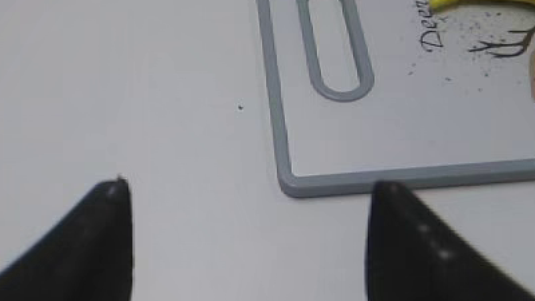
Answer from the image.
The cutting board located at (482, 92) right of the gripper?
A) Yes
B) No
A
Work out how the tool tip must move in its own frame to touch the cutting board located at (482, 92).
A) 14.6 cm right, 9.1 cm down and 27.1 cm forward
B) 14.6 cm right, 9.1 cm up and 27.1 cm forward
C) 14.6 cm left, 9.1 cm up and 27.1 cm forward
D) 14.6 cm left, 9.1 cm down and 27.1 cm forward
A
